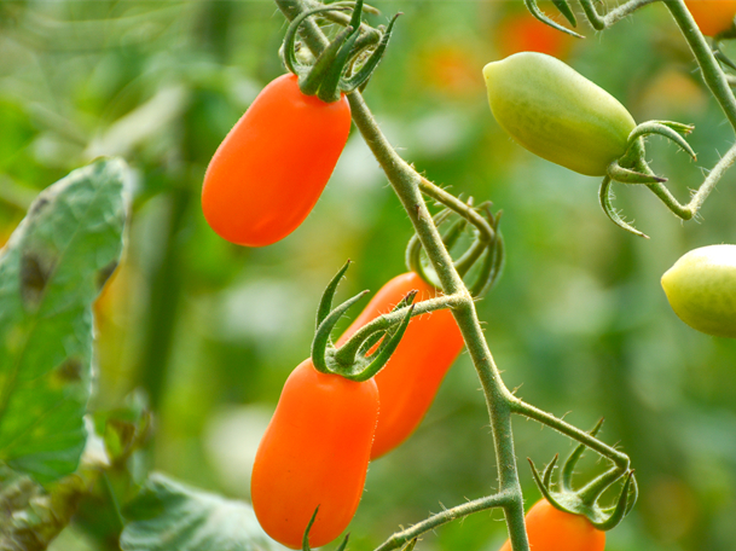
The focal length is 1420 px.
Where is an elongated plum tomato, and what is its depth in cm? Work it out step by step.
Location: (314, 456)
Edge pixels: (288, 545), (338, 376)
Span in pixels = sqrt((338 - 288)**2 + (545 - 376)**2) = 176 px
Actual span ~ 4.1 cm
Depth = focal length * actual span / span in pixels = 1420 * 4.1 / 176 = 33.1 cm
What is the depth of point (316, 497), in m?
0.33
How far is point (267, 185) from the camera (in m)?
0.33
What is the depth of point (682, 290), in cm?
32.5
